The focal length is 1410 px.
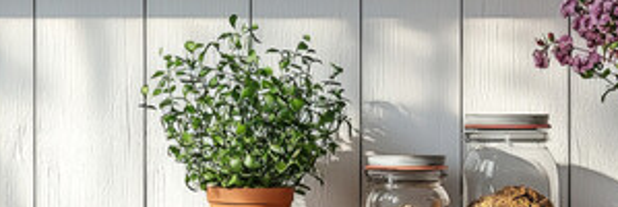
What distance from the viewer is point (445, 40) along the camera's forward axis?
199 centimetres

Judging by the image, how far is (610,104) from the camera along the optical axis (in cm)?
202

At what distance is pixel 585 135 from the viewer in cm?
202

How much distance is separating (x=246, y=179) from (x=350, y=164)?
212 millimetres

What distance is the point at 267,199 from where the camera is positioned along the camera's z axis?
182 centimetres

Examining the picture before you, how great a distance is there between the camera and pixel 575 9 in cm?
184

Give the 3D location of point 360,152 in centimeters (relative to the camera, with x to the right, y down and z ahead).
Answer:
(7, 7, 198)

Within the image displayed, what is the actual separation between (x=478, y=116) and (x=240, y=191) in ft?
1.08

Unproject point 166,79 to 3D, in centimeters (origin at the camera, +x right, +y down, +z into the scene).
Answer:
(-19, -3, 185)

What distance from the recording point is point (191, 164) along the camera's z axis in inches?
72.5

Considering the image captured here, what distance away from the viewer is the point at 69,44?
195 cm

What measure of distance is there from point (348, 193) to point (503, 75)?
0.89ft

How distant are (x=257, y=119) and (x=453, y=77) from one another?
327mm

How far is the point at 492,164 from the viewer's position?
1.90 meters

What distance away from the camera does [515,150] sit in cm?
191

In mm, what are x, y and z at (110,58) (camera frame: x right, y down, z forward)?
(-276, -62, 1957)

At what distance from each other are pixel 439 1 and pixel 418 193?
0.96ft

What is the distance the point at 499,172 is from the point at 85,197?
57cm
